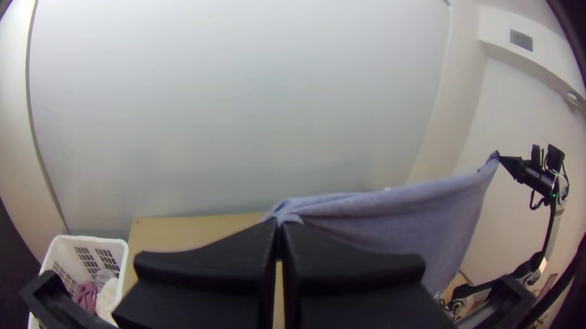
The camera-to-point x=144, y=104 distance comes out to 497 mm.
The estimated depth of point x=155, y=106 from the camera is 513 mm.
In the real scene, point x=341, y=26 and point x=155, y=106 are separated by 635 mm, point to point.
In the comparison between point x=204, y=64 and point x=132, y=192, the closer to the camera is point x=204, y=64.
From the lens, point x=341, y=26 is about 558 mm away.
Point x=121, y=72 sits 421 mm from the camera.
